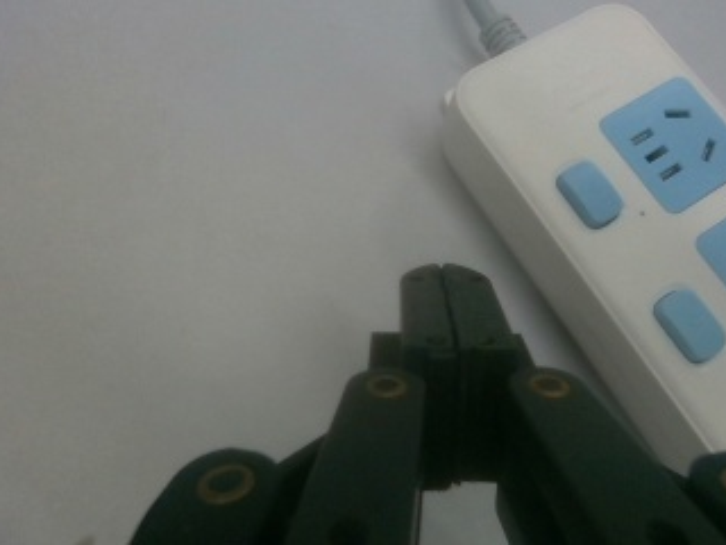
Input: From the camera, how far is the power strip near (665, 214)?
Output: Close to 0.128 m.
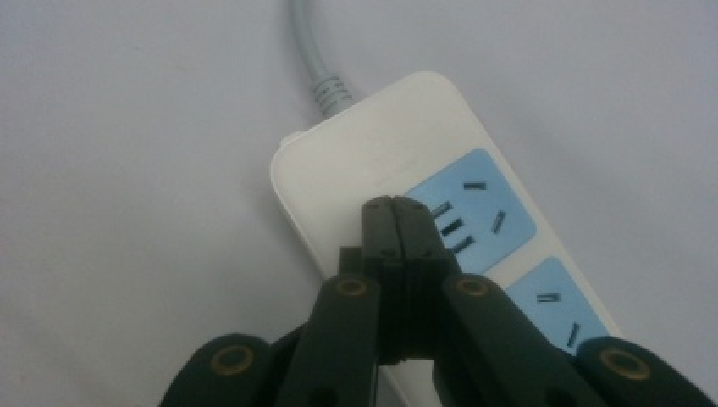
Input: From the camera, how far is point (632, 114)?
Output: Close to 0.170 m.
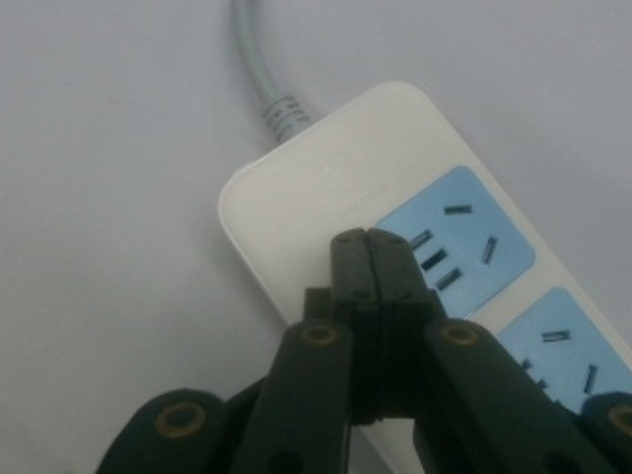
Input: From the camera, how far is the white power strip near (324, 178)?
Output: Close to 0.117 m.
